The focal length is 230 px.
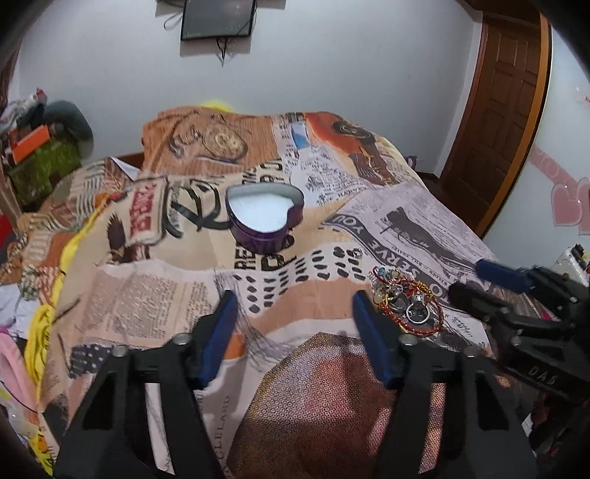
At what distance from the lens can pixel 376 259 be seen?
8.67 inches

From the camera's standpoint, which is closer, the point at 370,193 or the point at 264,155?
the point at 370,193

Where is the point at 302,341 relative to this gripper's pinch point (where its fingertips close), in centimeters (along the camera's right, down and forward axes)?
(0.5, 3.4, 0.9)

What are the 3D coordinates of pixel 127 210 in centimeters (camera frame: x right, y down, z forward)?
(-23.3, -3.7, 24.9)

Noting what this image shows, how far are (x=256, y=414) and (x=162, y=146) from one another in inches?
22.16

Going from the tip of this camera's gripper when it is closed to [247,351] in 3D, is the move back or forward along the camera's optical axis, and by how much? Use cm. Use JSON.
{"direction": "forward", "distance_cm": 2.4}

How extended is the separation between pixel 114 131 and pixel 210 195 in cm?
143.1

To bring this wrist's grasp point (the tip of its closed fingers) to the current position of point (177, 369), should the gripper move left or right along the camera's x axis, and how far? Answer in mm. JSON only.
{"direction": "left", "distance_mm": 39}

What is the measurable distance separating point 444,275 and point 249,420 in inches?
9.02

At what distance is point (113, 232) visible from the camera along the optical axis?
23.2 cm

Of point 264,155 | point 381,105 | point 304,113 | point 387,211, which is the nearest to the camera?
point 387,211

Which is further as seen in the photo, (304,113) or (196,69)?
(196,69)

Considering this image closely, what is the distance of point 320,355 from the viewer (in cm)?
13.1

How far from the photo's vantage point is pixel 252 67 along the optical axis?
1049 mm

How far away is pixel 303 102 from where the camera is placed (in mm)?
1295

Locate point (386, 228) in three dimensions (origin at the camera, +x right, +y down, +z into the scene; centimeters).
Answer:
(11.4, -1.2, 27.0)

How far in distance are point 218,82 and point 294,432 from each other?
149.0 centimetres

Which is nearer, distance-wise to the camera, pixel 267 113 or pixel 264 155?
pixel 264 155

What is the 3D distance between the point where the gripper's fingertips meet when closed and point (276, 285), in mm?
87

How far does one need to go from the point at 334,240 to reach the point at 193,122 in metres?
0.512

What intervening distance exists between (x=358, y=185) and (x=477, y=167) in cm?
187.6

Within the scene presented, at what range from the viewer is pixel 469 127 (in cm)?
139.5

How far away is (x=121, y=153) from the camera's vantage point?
1126mm

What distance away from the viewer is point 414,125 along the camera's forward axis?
5.140ft

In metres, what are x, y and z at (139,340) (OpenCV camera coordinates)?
(-0.132, 0.087, 0.143)

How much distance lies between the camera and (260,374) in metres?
0.123

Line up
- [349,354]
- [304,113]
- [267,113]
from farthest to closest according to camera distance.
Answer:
[267,113] > [304,113] > [349,354]
